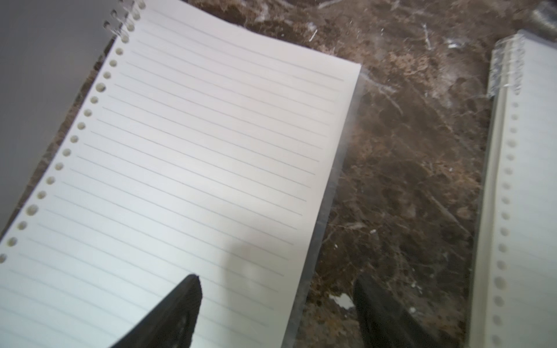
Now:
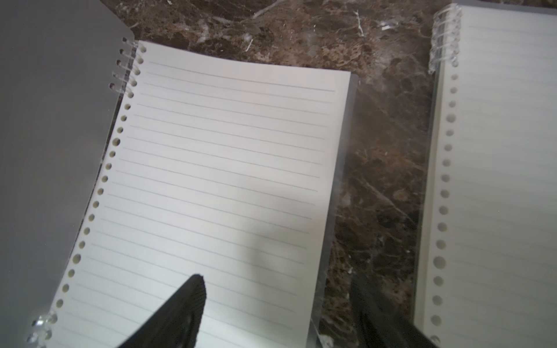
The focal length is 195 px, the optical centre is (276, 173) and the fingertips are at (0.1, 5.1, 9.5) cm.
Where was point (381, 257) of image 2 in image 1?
[445, 273]
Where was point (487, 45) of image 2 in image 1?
[546, 79]
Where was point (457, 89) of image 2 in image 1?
[519, 117]
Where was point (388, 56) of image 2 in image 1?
[454, 74]
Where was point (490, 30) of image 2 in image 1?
[548, 66]
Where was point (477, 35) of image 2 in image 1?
[538, 69]
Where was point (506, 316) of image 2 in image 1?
out of view
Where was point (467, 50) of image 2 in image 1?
[530, 81]
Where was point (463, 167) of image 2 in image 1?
[523, 192]
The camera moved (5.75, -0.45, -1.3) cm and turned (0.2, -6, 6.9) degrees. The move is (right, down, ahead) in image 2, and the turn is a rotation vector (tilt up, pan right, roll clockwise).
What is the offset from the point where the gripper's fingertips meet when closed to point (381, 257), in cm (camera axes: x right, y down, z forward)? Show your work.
Match in image 1: (445, 273)
Lens distortion: small
With the camera's turn undone = (445, 273) rotated by (-0.2, 6, -6.9) degrees = (498, 260)
Disparity in x = 498 - 381 = 117 px
Pixels from centre = 498 - 276 = 222 px
Depth = (focal length * move right - pixels from centre * move ahead) / disparity = (195 * 5.75 - 222 * (-1.3)) / 117 = (1121.25 - (-288.6)) / 117 = 1409.85 / 117 = 12.0 cm
Right of the camera: about 6.4 cm
Down from the camera: about 4.9 cm
From the fingertips = (right, down, depth) - fingertips = (6.4, 4.9, 12.0) - (0.1, 5.1, 9.5) = (6.3, -0.2, 2.5) cm
Would closing now pinch that exact spot? no
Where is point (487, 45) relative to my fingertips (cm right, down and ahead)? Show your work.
Match in image 1: (546, 79)
Lens distortion: small
With the camera's turn undone = (546, 79) rotated by (-0.2, 6, -6.9) degrees = (598, 25)
Disparity in x = 598 - 487 = 111 px
Pixels from centre = 598 - 276 = 322 px
Depth = (focal length * move right - pixels from centre * move ahead) / disparity = (195 * 5.75 - 322 * (-1.3)) / 111 = (1121.25 - (-418.6)) / 111 = 1539.85 / 111 = 13.9 cm
Right of the camera: about 15.1 cm
Down from the camera: about -8.6 cm
From the fingertips = (right, down, depth) - fingertips = (15.1, -8.6, 13.9) - (0.1, 5.1, 9.5) = (15.0, -13.7, 4.4) cm
Would closing now pinch that exact spot? no
